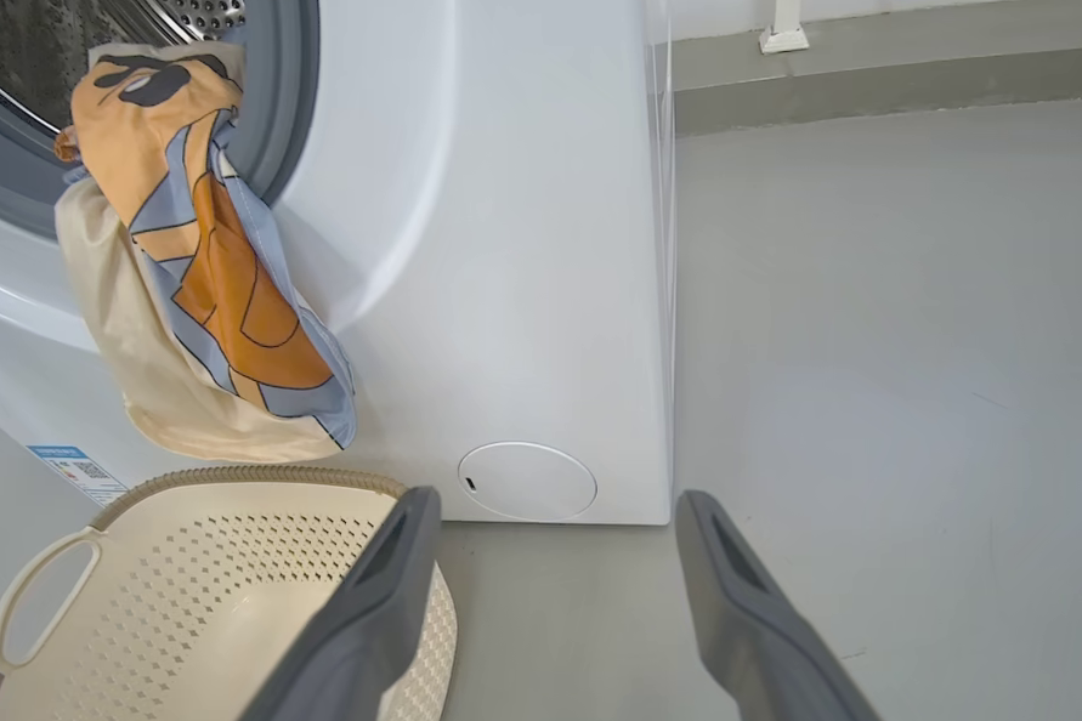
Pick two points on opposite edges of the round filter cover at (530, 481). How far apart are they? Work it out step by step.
Physical span ≈ 10.3 cm
Opposite edges: (460, 478), (597, 485)
Span in the image = √((597 − 460)² + (485 − 478)²) = 137 px
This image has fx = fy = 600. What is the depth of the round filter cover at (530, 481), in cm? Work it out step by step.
Depth = focal length × physical span ÷ span in the image = 600 × 10.3 ÷ 137 = 45.1 cm
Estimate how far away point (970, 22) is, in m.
0.889
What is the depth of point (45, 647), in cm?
38.7
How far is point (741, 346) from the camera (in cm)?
60.4
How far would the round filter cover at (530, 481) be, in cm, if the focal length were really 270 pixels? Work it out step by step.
Depth = focal length × physical span ÷ span in the image = 270 × 10.3 ÷ 137 = 20.3 cm
